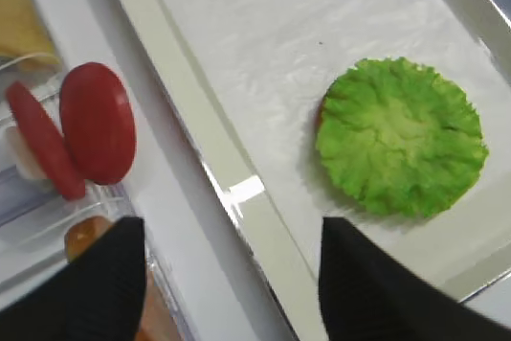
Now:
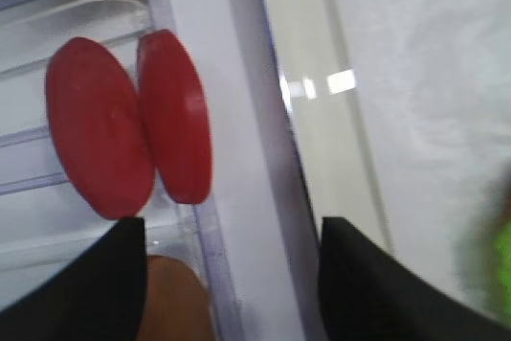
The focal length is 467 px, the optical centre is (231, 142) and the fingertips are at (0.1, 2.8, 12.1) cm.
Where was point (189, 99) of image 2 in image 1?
[118, 96]
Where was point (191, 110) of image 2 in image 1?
[120, 104]
